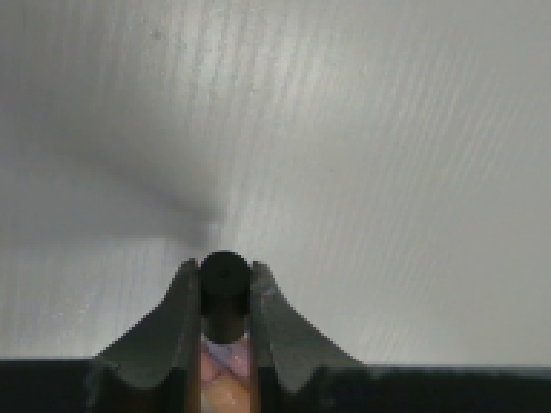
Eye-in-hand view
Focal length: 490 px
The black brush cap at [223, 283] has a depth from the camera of 13.0 cm.
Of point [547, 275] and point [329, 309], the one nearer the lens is point [329, 309].
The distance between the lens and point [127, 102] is 13.8 cm.
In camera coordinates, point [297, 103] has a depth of 15.6 cm.
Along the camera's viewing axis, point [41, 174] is 13.8 cm out.
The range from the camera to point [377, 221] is 18.7 cm.
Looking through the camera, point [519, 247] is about 21.8 cm away.
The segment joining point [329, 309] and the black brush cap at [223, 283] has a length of 7.9 cm.
